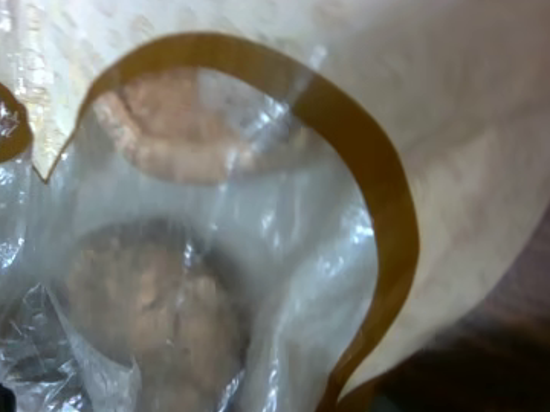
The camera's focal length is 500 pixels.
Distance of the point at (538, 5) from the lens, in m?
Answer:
0.077
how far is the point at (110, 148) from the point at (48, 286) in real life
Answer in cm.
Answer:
3.7
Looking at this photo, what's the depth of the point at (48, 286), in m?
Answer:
0.113
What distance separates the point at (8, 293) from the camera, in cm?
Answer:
11.4
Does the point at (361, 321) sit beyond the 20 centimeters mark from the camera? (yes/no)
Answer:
No.
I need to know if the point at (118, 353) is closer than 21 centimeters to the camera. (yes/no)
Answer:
Yes.
